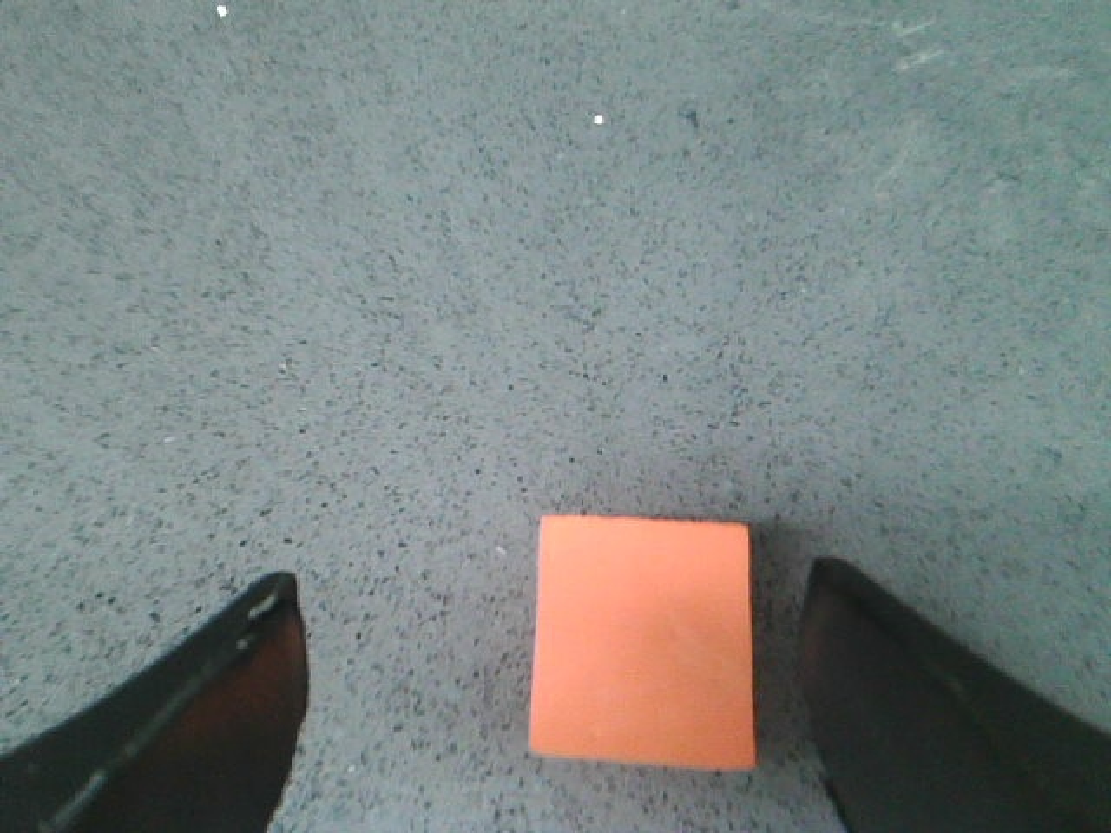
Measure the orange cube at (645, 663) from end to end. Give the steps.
Physical size ≈ 6.4 cm
Opposite edges: (641, 763), (653, 519)
Apparent size = √((653 − 641)² + (763 − 519)²) = 244 px
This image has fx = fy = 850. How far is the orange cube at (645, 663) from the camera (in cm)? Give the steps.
Depth = focal length × physical size / apparent size = 850 × 6.4 / 244 = 22.3 cm
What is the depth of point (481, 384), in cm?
33.2
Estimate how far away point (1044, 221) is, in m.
0.354
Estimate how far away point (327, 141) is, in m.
0.386
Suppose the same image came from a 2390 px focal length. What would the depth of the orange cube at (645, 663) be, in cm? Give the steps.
Depth = focal length × physical size / apparent size = 2390 × 6.4 / 244 = 62.7 cm
